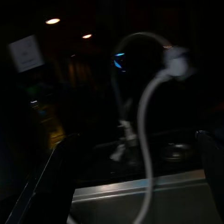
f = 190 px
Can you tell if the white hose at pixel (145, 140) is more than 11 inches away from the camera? Yep
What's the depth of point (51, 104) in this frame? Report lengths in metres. 0.502 metres
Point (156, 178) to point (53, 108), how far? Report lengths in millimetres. 309 millimetres
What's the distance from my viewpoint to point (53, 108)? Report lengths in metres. 0.497 metres
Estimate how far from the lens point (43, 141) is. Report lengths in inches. 20.8 inches
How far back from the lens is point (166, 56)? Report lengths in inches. 12.8 inches
